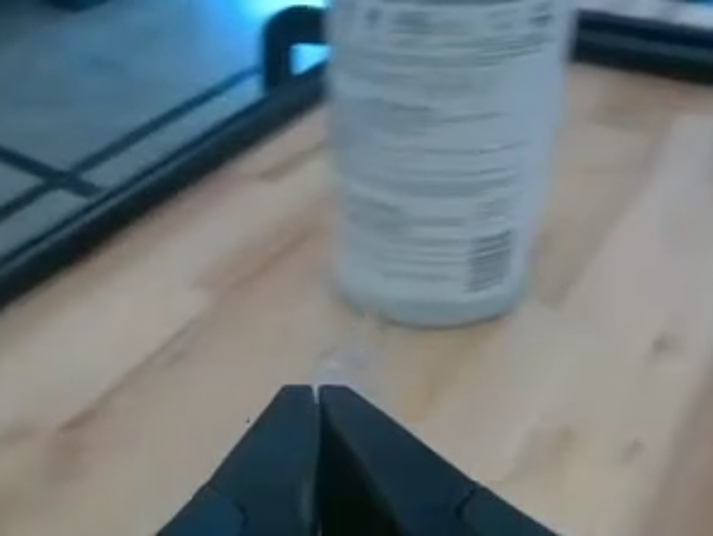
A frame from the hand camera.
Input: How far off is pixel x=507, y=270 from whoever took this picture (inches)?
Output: 15.5 inches.
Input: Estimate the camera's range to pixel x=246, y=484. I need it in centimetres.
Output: 7.3 centimetres.
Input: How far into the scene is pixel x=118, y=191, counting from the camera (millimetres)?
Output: 484 millimetres.
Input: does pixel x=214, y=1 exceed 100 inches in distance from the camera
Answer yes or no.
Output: Yes.
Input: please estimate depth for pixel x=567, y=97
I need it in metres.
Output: 0.629 metres.
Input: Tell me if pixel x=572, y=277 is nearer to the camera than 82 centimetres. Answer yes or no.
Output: Yes.
